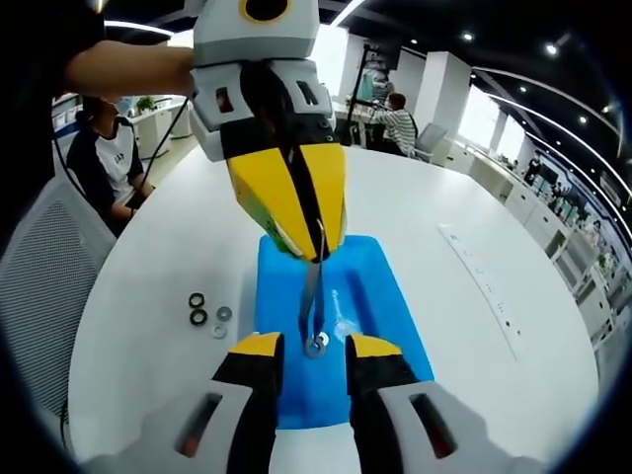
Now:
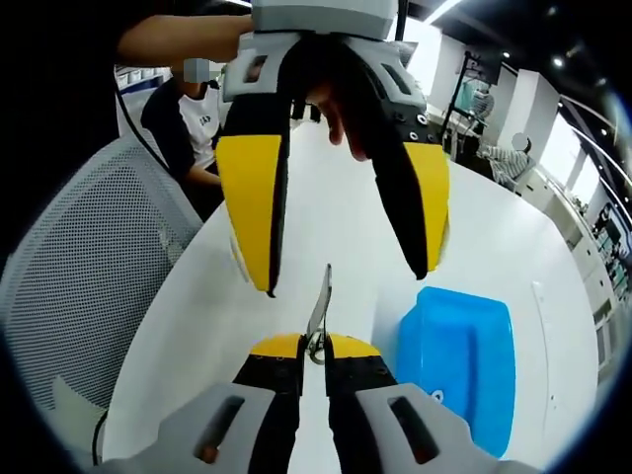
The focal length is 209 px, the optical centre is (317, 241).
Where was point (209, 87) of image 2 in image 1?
[120, 125]
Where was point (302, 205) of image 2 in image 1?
[187, 208]
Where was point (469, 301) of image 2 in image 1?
hidden
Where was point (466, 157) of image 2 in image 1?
[377, 143]
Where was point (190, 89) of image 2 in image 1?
[104, 130]
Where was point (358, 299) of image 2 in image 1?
[228, 265]
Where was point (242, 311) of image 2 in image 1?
[142, 292]
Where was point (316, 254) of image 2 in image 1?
[195, 240]
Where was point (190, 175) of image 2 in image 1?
[111, 211]
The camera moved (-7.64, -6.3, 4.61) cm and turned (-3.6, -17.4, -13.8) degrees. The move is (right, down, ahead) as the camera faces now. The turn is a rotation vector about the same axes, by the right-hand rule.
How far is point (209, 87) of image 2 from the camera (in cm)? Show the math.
Same point in image 1: (120, 125)
Lens distortion: too large to triangulate
Depth by eye ≈ 54.7 cm
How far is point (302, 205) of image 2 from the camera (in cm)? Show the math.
Same point in image 1: (187, 208)
Lens distortion: too large to triangulate
Depth by eye ≈ 29.3 cm
